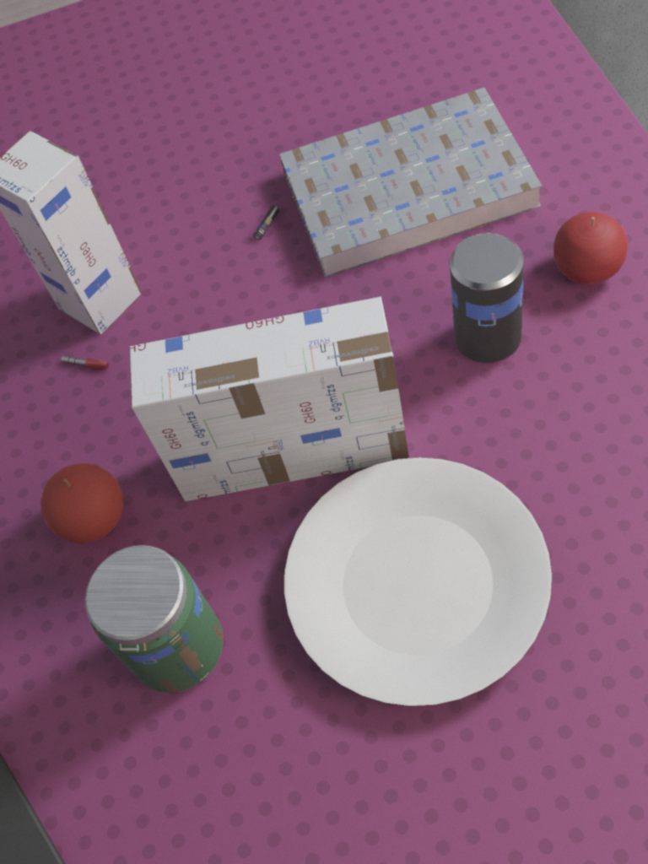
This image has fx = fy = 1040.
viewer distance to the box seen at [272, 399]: 865 millimeters
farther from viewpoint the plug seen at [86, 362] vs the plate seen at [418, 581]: The plug
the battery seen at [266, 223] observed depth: 1149 millimeters
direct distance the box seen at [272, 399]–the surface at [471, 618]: 252 millimeters
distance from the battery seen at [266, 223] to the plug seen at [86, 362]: 252 millimeters
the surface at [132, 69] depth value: 1337 millimeters
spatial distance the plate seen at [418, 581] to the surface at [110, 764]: 303 millimeters
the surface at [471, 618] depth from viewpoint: 883 millimeters
